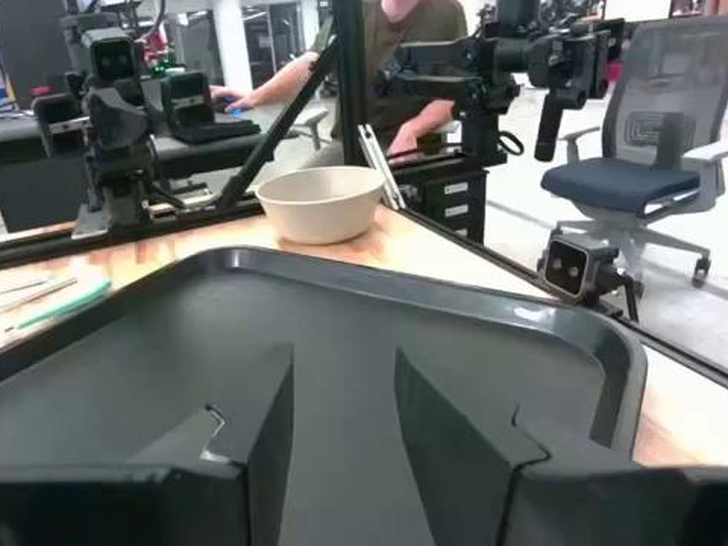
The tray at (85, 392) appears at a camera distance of 0.388 m.
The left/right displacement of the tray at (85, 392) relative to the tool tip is 0.181 m left.
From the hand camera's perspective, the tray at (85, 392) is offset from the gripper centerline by 0.162 m down.
